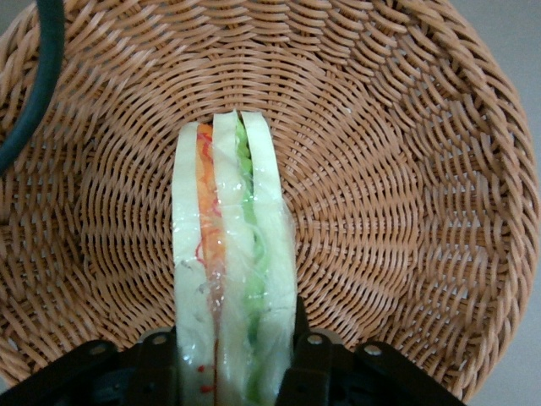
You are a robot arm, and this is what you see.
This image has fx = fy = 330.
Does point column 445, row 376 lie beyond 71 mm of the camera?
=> yes
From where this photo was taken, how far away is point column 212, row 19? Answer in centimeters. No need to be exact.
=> about 17 cm
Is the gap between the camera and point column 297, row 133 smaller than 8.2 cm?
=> no
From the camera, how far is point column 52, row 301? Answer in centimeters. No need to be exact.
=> about 19 cm
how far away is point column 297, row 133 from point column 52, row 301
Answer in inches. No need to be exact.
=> about 7 in
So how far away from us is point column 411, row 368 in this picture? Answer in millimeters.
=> about 100 mm
